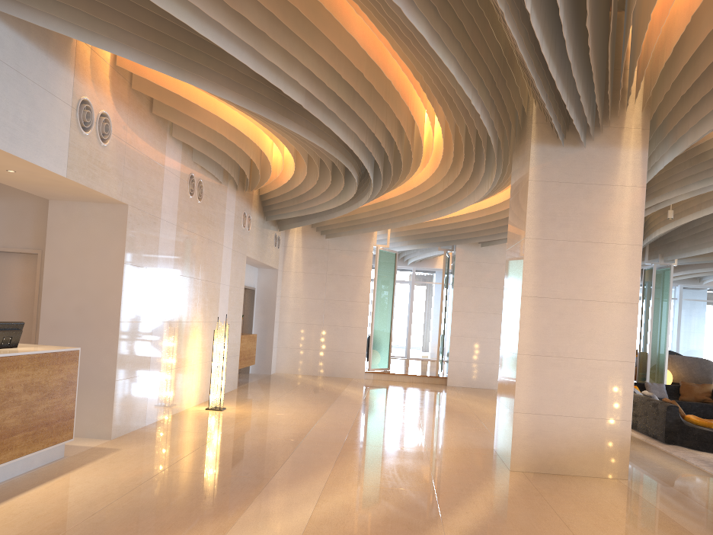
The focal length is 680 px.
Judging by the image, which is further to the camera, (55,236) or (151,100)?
(151,100)

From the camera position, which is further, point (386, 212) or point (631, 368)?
point (386, 212)

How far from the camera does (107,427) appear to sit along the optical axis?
7402 mm

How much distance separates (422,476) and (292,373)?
1086 cm

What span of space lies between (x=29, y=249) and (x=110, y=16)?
3.49 meters

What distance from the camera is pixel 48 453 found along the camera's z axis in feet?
20.2

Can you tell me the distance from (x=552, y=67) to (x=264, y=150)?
19.2 ft

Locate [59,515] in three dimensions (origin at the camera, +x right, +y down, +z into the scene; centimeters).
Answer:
(-208, 173, 467)

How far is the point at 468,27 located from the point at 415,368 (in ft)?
48.8

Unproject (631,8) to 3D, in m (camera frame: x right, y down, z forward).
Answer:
(2.06, -1.94, 5.14)

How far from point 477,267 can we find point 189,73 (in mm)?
11660

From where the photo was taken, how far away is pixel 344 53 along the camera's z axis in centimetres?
610

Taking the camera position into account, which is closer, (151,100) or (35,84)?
(35,84)

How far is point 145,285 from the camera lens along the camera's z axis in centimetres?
817

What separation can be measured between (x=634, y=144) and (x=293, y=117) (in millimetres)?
3666

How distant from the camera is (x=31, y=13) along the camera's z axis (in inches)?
201

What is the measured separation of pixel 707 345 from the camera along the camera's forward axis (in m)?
23.7

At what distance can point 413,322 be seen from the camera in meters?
24.4

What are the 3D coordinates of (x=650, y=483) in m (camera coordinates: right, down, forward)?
(3.08, 2.26, 6.88)

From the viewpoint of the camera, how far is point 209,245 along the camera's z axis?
35.4 feet

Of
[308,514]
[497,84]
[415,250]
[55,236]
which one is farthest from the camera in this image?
[415,250]

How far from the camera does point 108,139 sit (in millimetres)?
7037

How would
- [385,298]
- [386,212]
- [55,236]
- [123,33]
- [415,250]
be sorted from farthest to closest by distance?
[415,250], [385,298], [386,212], [55,236], [123,33]
